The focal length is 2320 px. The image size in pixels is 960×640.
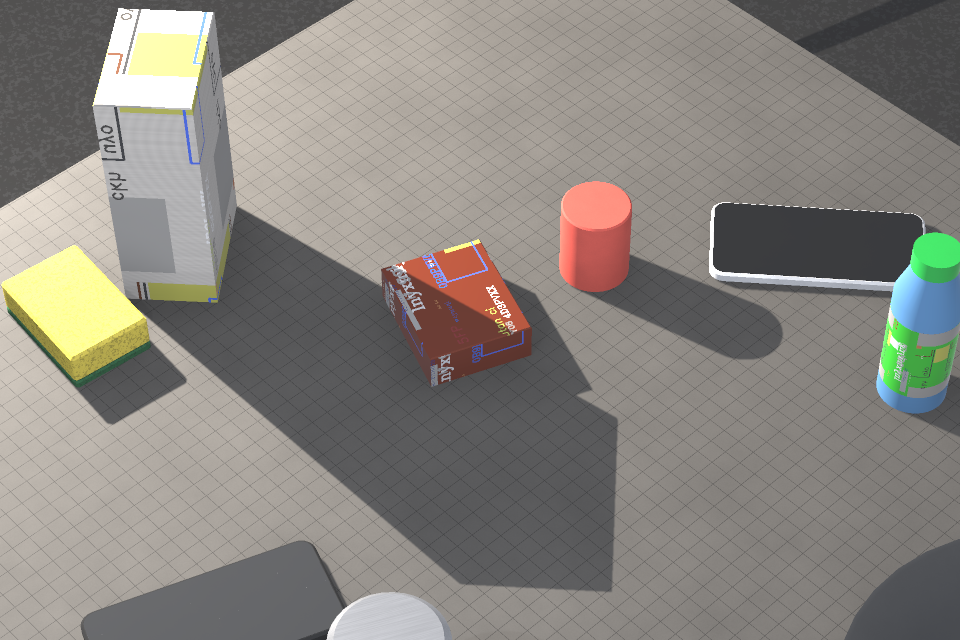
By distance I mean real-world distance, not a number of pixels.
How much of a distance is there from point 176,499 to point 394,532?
0.137m

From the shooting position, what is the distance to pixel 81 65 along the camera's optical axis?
9.483 feet

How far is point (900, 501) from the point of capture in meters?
1.424

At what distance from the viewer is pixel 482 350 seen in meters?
1.483

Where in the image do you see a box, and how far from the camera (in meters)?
(456, 312), 1.496 meters

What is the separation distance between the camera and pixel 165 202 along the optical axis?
1474 mm

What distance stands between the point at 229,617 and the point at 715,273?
1.352 ft

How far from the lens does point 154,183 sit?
1.462m

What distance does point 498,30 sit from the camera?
1.727m

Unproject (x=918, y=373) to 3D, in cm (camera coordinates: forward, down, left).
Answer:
(144.4, 3.3, -27.3)

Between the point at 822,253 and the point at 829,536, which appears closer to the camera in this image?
the point at 829,536

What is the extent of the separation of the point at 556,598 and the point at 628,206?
0.282 m

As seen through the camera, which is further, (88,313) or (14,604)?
(88,313)

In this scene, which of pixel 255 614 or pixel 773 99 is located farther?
pixel 773 99

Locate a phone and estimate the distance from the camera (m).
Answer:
(231,603), 1.365 m

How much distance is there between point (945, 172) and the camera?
1.621 meters

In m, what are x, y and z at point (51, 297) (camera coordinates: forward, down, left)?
(1.506, -0.015, 0.278)

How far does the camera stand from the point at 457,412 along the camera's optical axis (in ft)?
4.838

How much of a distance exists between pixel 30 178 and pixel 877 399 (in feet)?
4.963
